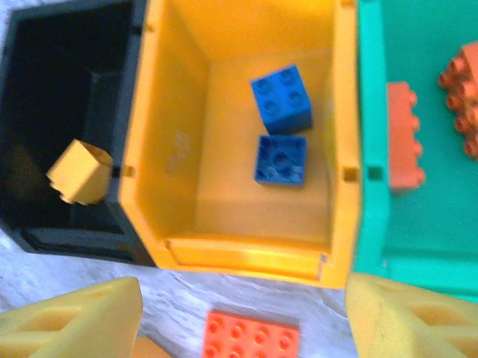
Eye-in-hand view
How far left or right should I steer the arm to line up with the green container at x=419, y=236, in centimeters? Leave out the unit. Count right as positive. +11.2
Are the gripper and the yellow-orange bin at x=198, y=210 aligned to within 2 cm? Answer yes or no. No.
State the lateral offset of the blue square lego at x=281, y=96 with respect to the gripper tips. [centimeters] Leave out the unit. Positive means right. +2.5
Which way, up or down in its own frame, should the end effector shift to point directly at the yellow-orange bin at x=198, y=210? down
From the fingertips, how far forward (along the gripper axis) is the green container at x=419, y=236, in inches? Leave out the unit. 3.1
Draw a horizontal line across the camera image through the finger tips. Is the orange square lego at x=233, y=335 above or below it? Below.
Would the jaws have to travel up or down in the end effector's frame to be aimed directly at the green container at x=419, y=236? down
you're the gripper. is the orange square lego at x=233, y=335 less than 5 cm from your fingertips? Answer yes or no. No.
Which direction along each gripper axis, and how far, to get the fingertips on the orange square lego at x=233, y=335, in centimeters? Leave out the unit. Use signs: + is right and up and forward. -0.5, -10.6, +6.1
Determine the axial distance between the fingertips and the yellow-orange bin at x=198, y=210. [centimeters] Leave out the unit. 12.4
